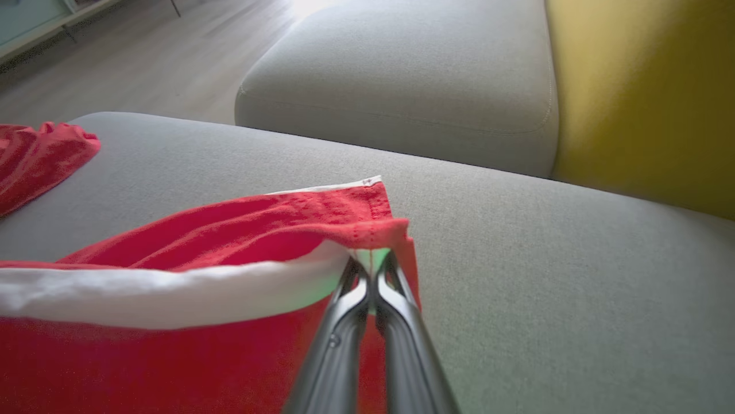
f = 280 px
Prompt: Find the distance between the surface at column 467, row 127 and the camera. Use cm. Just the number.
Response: 43.0

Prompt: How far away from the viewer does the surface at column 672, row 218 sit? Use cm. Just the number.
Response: 24.4

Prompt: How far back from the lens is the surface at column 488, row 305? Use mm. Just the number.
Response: 209

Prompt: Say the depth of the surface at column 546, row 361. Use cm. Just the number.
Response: 18.2

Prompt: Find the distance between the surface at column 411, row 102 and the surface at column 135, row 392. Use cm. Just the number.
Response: 44.5

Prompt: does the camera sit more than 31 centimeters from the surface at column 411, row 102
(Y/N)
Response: Y.

